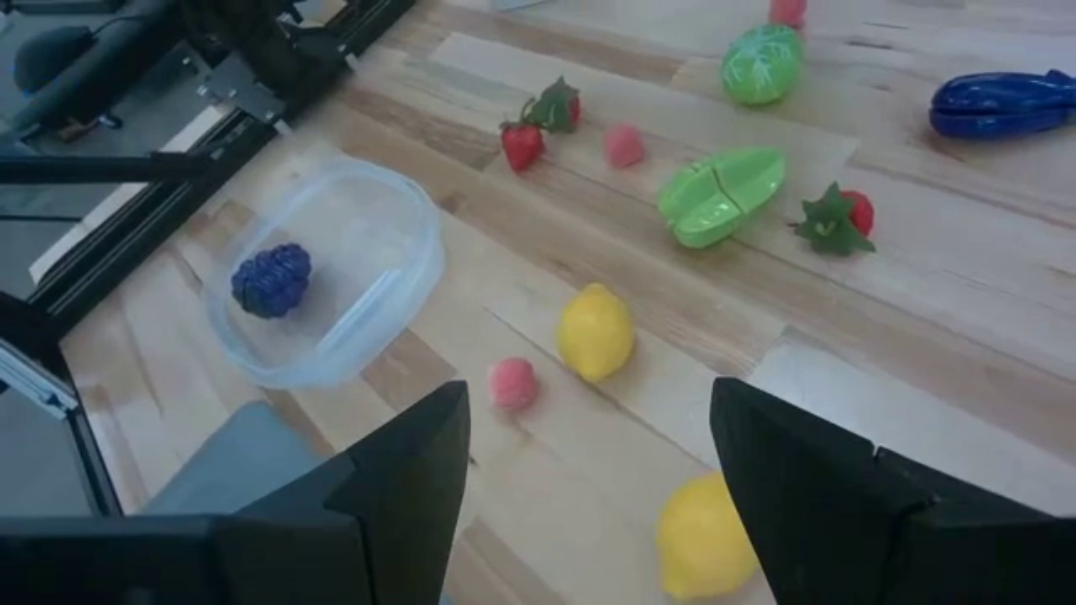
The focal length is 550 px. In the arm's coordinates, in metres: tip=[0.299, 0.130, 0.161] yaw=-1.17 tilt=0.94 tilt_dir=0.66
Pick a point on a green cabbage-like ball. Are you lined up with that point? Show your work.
Green cabbage-like ball: at (764, 57)
Spot straight below the gripper: (681, 518)
Offset right in the image ~ 0.084 m
Offset up in the image ~ 0.268 m
Image right, in the arm's axes = (cos(yaw), sin(yaw)) = (cos(-1.17), sin(-1.17)) = (0.390, -0.921)
Image up, in the arm's axes = (-sin(yaw), cos(yaw)) = (0.921, 0.390)
Move = offset right * image right + offset up * image up = 0.084 * (0.390, -0.921) + 0.268 * (0.921, 0.390) = (0.280, 0.027) m
Goal = tip + move = (0.299, 0.130) + (0.280, 0.027) = (0.579, 0.157) m
Distance to move = sqrt(0.280**2 + 0.027**2) = 0.281 m
Lined up (within 0.02 m)? 0.281 >= 0.02, so no
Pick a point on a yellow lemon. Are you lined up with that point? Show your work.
Yellow lemon: at (596, 333)
Spot straight below the gripper: (681, 518)
Offset right in the image ~ -0.033 m
Offset up in the image ~ 0.094 m
Image right, in the arm's axes = (cos(yaw), sin(yaw)) = (cos(-1.17), sin(-1.17)) = (0.390, -0.921)
Image up, in the arm's axes = (-sin(yaw), cos(yaw)) = (0.921, 0.390)
Move = offset right * image right + offset up * image up = -0.033 * (0.390, -0.921) + 0.094 * (0.921, 0.390) = (0.074, 0.067) m
Goal = tip + move = (0.299, 0.130) + (0.074, 0.067) = (0.373, 0.197) m
Distance to move = sqrt(0.074**2 + 0.067**2) = 0.100 m
Lined up (within 0.02 m)? 0.100 >= 0.02, so no
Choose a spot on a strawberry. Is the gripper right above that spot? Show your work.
Strawberry: at (522, 135)
Spot straight below the gripper: (681, 518)
Offset right in the image ~ -0.085 m
Offset up in the image ~ 0.276 m
Image right, in the arm's axes = (cos(yaw), sin(yaw)) = (cos(-1.17), sin(-1.17)) = (0.390, -0.921)
Image up, in the arm's axes = (-sin(yaw), cos(yaw)) = (0.921, 0.390)
Move = offset right * image right + offset up * image up = -0.085 * (0.390, -0.921) + 0.276 * (0.921, 0.390) = (0.221, 0.186) m
Goal = tip + move = (0.299, 0.130) + (0.221, 0.186) = (0.520, 0.316) m
Distance to move = sqrt(0.221**2 + 0.186**2) = 0.289 m
Lined up (within 0.02 m)? 0.289 >= 0.02, so no
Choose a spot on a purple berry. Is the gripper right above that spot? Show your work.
Purple berry: at (271, 279)
Spot straight below the gripper: (681, 518)
Offset right in the image ~ -0.272 m
Offset up in the image ~ 0.177 m
Image right, in the arm's axes = (cos(yaw), sin(yaw)) = (cos(-1.17), sin(-1.17)) = (0.390, -0.921)
Image up, in the arm's axes = (-sin(yaw), cos(yaw)) = (0.921, 0.390)
Move = offset right * image right + offset up * image up = -0.272 * (0.390, -0.921) + 0.177 * (0.921, 0.390) = (0.057, 0.320) m
Goal = tip + move = (0.299, 0.130) + (0.057, 0.320) = (0.356, 0.450) m
Distance to move = sqrt(0.057**2 + 0.320**2) = 0.325 m
Lined up (within 0.02 m)? 0.325 >= 0.02, so no
